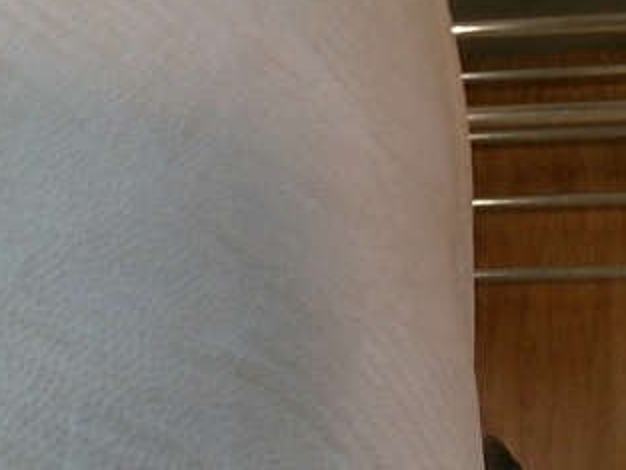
What distance is the spot at [553, 153] from the camera at?
632 mm

i need the depth for the spot at [523, 231]
601 mm

Can you tell if the spot at [191, 219] is more than 100 mm away from the camera?
No

